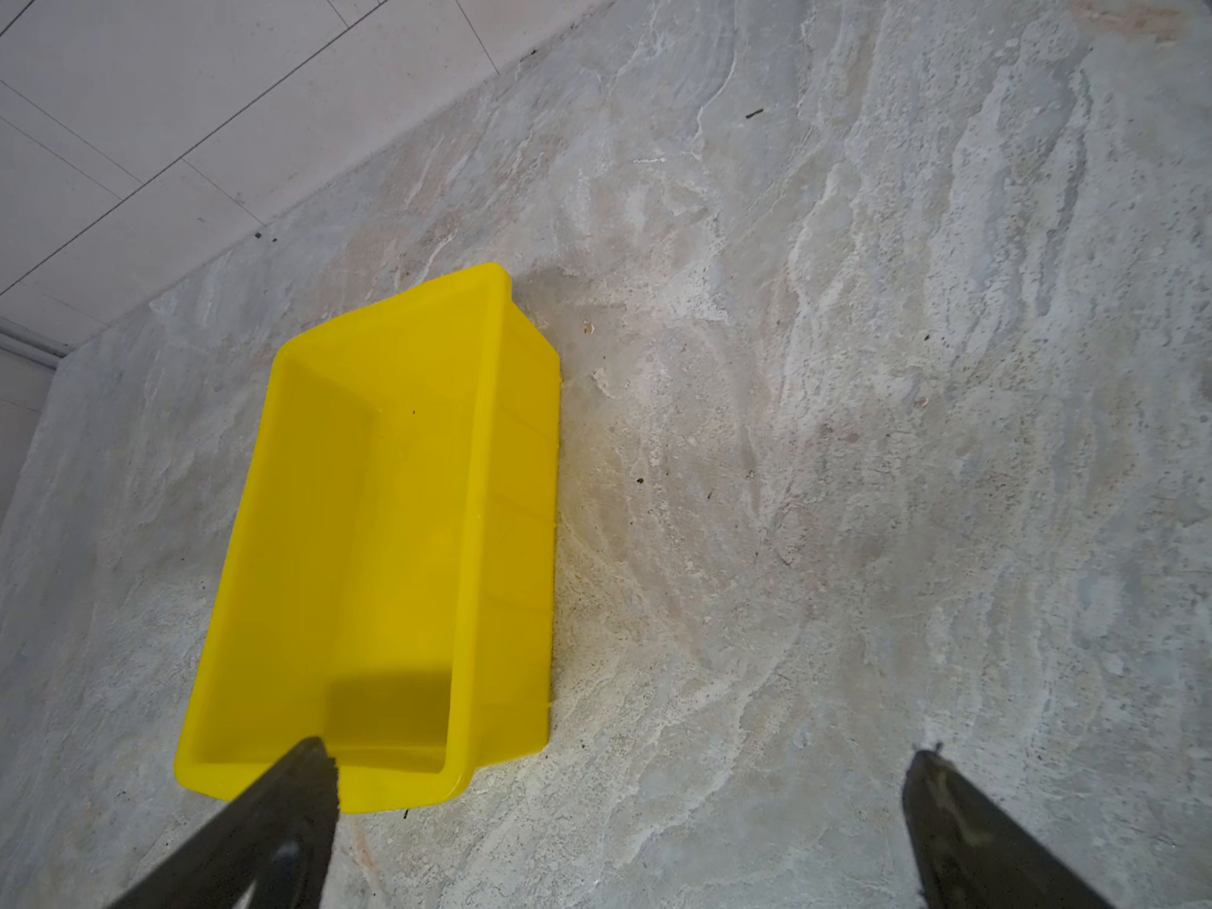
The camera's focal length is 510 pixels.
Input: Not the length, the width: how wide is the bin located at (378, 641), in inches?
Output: Somewhere near 7.2 inches.
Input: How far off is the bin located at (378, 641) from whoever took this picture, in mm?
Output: It's about 308 millimetres away.
